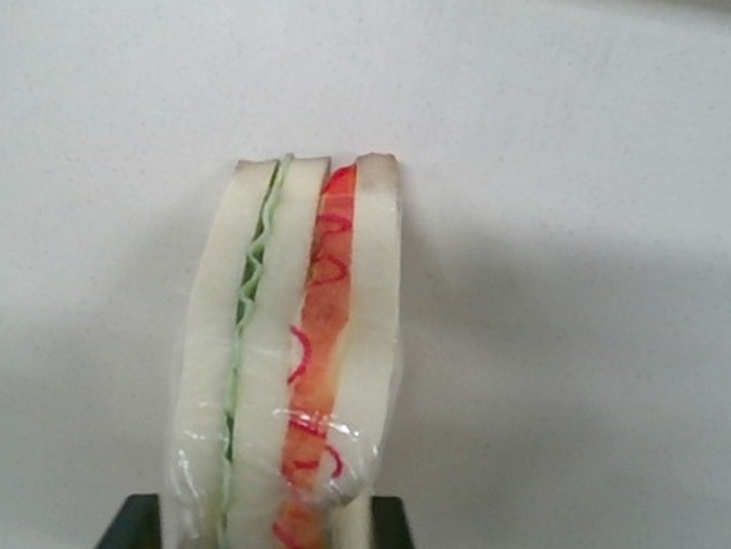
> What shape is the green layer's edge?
The green layer has a wavy, ruffled edge.
> What's the distance from my viewpoint to the surface at (x=636, y=373), in millimetres? No need to be exact. Return JSON.
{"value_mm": 212}
> Let me know the depth of the surface at (x=323, y=477). Report lengths in millimetres. No need to be exact. Return JSON.
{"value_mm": 142}
> How far into the scene is the spot at (x=640, y=225), counting from the camera, in millimetres? No need to be exact. Return JSON.
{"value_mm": 203}
> how far away is the surface at (x=492, y=56) from the camera in this shot
Report lengths in millimetres. No need to be exact. Return JSON.
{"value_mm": 194}
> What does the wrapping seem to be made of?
Clear plastic
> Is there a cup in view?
No, there isn't.
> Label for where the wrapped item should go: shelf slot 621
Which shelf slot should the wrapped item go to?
It should go to shelf slot 621.
